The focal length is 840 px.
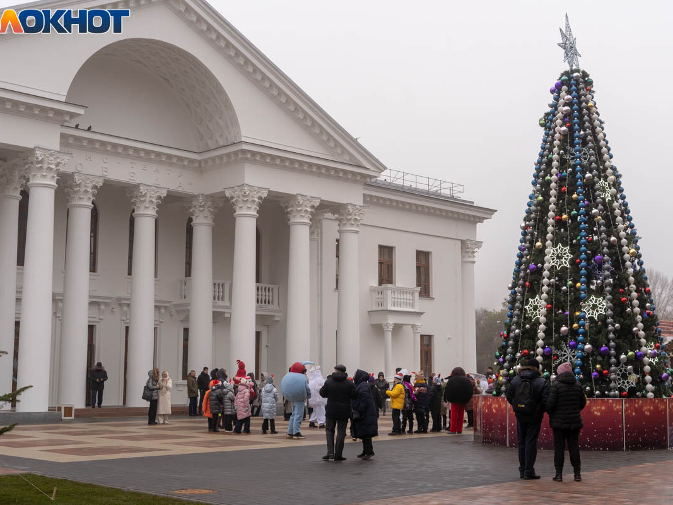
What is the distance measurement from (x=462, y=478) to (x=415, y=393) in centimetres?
964

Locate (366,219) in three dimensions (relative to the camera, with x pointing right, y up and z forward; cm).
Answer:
(132, 147, 3724)

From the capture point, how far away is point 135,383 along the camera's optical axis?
28373mm

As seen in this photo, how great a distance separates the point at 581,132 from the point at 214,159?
623 inches

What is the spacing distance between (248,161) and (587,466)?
735 inches

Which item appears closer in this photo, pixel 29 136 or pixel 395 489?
pixel 395 489

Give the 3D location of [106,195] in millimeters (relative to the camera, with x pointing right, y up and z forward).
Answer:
(-8404, 2084, 30641)

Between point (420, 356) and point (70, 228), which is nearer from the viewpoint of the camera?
point (70, 228)

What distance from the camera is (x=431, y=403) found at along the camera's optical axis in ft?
73.3

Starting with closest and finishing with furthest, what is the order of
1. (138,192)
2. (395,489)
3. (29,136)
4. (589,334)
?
(395,489) < (589,334) < (29,136) < (138,192)

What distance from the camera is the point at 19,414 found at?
77.0 feet

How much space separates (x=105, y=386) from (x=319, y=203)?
10.3 metres

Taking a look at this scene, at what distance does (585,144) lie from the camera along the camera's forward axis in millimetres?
17460

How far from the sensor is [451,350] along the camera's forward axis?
40723 millimetres

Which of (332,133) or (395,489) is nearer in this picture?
(395,489)

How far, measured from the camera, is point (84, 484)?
10.6 m

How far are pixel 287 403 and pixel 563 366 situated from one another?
1393 cm

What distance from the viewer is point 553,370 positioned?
15932 millimetres

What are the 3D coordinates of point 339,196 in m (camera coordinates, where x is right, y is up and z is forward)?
(0.10, 2.18, 32.28)

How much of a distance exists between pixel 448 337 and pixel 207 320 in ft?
47.6

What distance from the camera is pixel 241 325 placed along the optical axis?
2901cm

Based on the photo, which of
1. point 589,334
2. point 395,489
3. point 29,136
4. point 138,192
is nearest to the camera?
point 395,489

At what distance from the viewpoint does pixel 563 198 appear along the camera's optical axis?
1698cm
